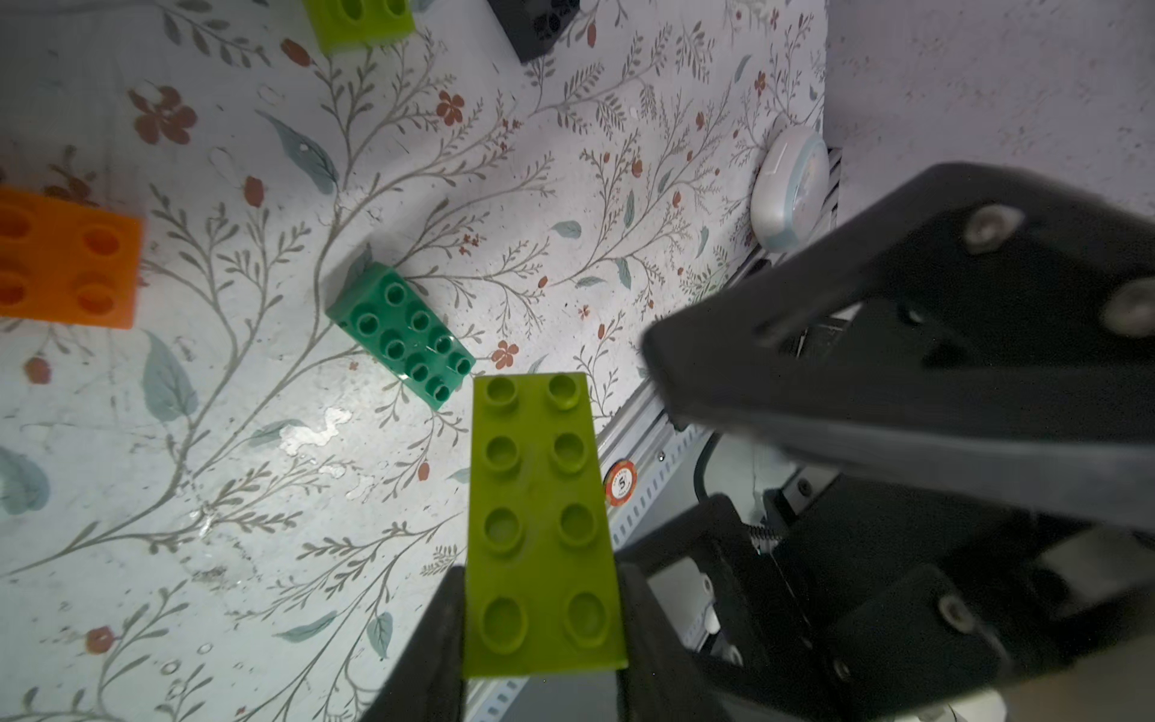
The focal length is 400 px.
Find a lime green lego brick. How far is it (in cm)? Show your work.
Position in the image: (543, 605)
Opposite edges: (469, 527), (607, 522)
Size in pixels = sqrt((607 - 469)^2 + (527 - 522)^2) = 138 px
Actual size ≈ 3.1 cm
Depth = focal length * actual size / size in pixels = 400 * 3.1 / 138 = 9.0 cm
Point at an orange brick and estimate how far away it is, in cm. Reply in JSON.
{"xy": [86, 236], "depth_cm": 11.6}
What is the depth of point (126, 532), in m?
0.150
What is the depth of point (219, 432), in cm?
16.1
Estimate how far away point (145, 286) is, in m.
0.136
